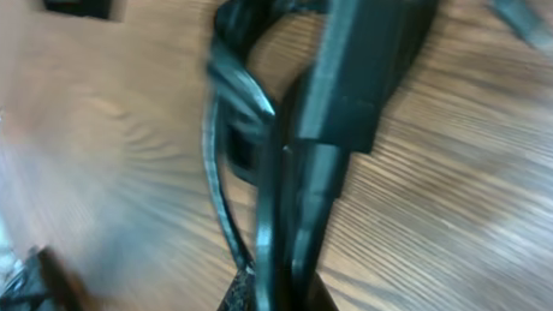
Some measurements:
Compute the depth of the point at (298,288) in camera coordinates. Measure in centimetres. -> ~7.6 cm
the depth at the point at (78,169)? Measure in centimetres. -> ~49.1 cm
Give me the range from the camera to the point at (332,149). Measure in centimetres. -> ~7.2 cm
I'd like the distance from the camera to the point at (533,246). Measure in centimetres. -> ~17.6 cm
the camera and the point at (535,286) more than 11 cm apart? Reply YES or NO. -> YES
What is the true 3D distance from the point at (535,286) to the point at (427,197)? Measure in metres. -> ~0.064 m
